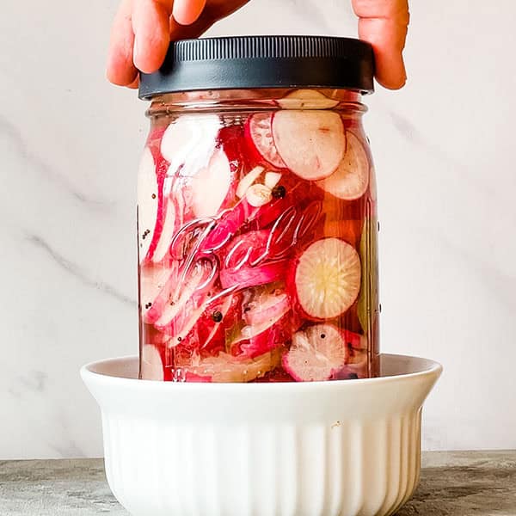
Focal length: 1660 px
Query: Which is larger when measured along its greatest length, the black metal jar lid or the pink radish slice at pixel <148, 205>? Answer in a sentence.
Result: Looking at the black metal jar lid and the pink radish slice at pixel <148, 205>, the one that is larger in reality is the black metal jar lid.
Query: Could a parallel gripper set to 6 inches close around the glass mason jar? Yes or no?
Result: yes
Query: Longest side of the bowl rim at pixel <160, 384> — how long? Answer in a sentence.
Result: The overall length of the bowl rim at pixel <160, 384> works out to 5.7 inches.
